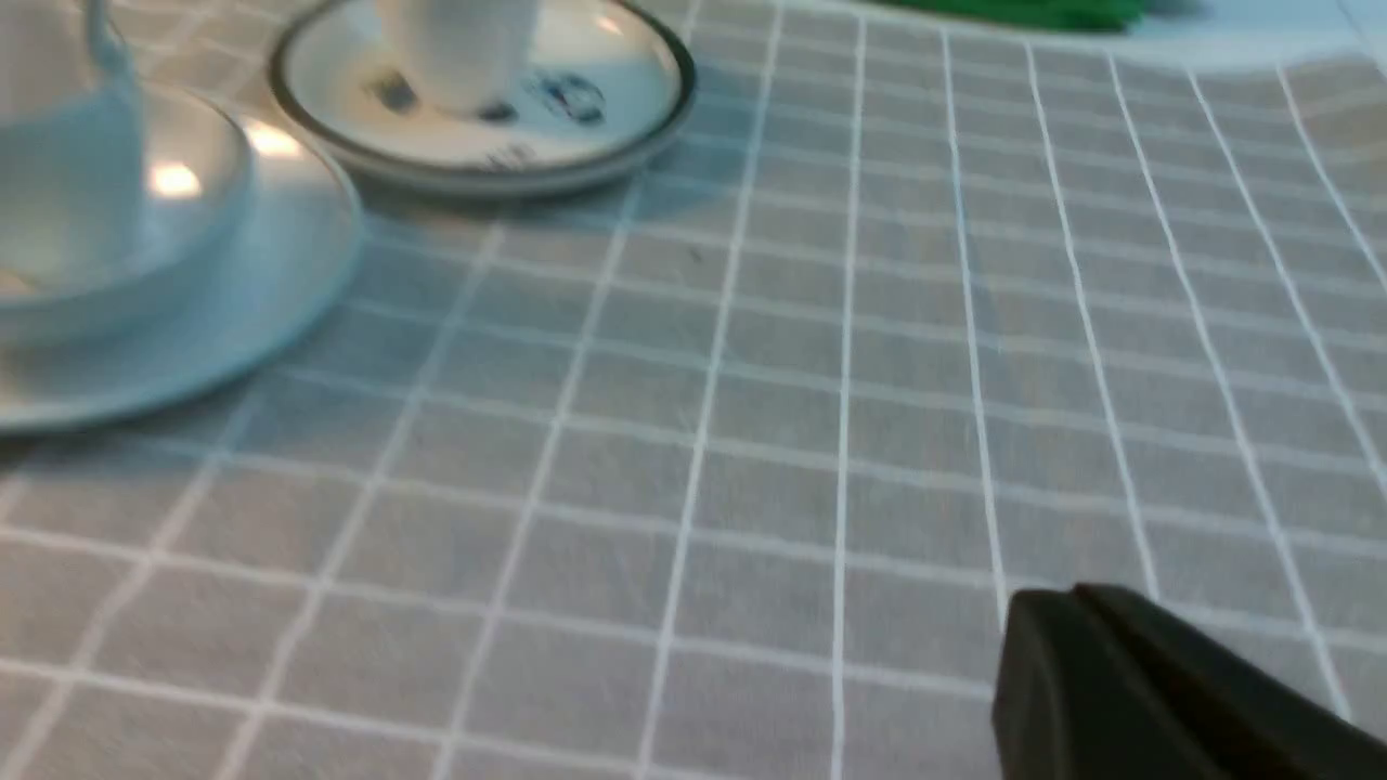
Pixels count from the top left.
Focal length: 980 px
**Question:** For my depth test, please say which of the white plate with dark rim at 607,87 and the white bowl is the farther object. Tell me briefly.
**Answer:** It's the white plate with dark rim.

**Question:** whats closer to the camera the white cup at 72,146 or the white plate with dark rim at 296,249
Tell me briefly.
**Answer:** The white cup is nearer.

